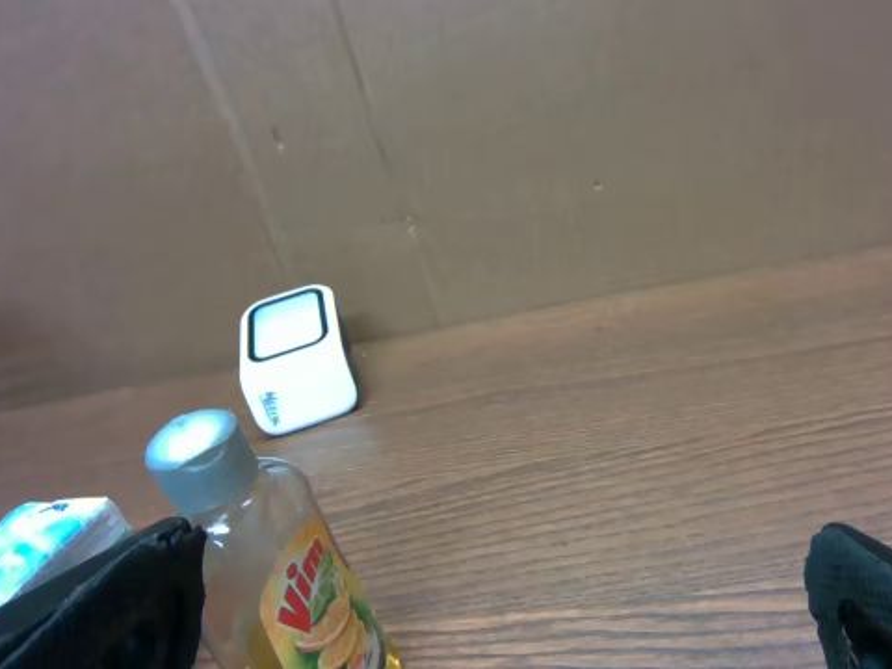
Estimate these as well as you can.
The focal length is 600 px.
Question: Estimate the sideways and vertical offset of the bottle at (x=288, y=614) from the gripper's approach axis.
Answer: Go 8.6 centimeters left and 11.5 centimeters down.

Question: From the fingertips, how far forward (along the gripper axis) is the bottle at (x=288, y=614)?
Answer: Close to 8.5 centimeters.

